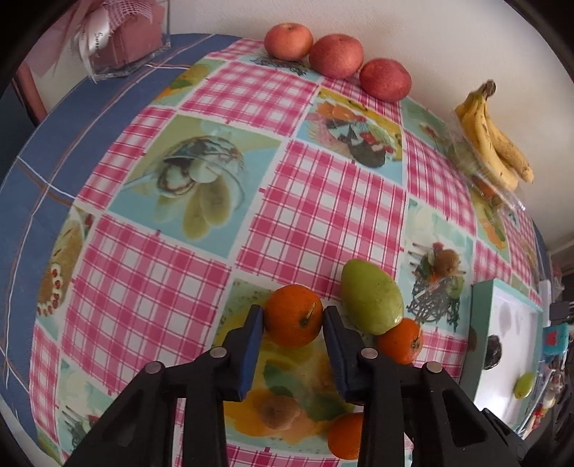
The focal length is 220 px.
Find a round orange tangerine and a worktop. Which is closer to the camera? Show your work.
Round orange tangerine: at (293, 315), depth ≈ 10.9 cm
Worktop: at (201, 258), depth ≈ 13.7 cm
Comparison: 10.9 < 13.7
Answer: round orange tangerine
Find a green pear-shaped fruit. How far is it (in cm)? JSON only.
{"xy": [371, 296], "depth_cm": 12.1}
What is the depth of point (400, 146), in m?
0.208
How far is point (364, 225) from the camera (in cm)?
16.9
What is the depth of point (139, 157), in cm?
14.5
